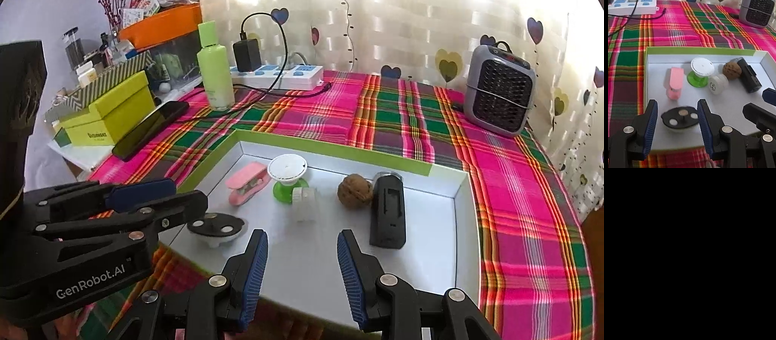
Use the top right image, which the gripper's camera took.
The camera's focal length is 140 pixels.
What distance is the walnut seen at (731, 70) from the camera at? ~20.6cm
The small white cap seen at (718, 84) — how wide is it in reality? ~3.0cm
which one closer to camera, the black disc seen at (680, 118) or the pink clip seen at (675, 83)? The black disc
